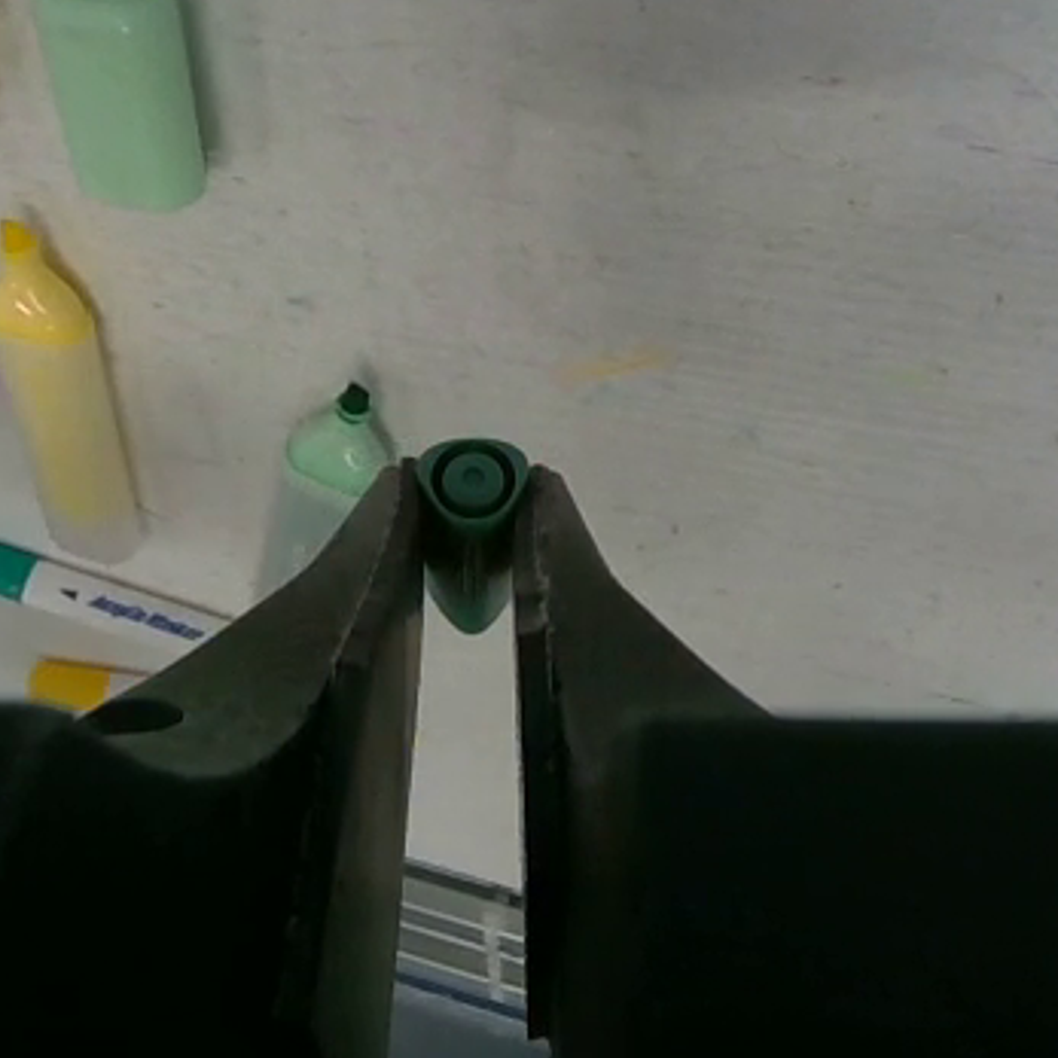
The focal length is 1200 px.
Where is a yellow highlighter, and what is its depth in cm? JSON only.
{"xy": [47, 352], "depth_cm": 25.0}
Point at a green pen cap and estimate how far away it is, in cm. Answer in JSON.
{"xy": [108, 16], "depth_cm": 18.4}
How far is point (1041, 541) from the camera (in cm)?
22.1
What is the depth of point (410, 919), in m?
0.437
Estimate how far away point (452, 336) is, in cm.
23.1
